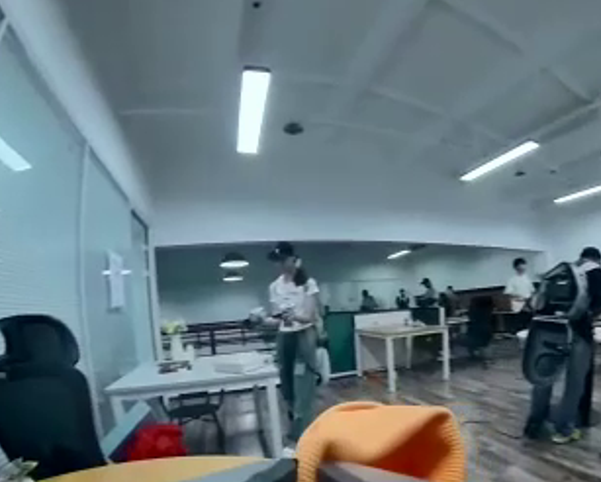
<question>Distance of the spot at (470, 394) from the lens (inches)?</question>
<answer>103.1 inches from the camera.</answer>
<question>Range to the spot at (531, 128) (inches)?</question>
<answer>Depth: 146.0 inches.</answer>
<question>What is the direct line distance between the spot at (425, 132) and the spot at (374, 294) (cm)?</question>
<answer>About 278.7 centimeters apart.</answer>
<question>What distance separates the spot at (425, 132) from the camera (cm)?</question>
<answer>The spot at (425, 132) sits about 419.8 centimeters away.</answer>
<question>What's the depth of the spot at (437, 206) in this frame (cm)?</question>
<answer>The spot at (437, 206) sits about 482.2 centimeters away.</answer>
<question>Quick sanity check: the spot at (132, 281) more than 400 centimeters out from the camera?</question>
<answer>no</answer>
